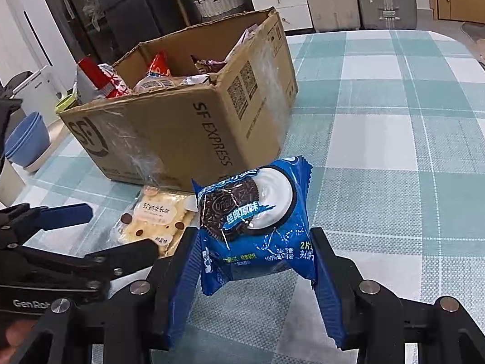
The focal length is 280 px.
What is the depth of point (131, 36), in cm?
212.6
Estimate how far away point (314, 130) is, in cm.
27.6
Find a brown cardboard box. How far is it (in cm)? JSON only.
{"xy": [206, 133], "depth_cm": 18.5}
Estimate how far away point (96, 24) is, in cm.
226.1
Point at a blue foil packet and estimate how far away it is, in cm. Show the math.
Position in the image: (254, 220)
Opposite edges: (199, 230), (307, 221)
Span in pixels = √((307 − 199)² + (230 − 221)²) = 108 px
Real span ≈ 4.5 cm
Distance = focal length × real span / span in pixels = 280 × 4.5 / 108 = 11.7 cm
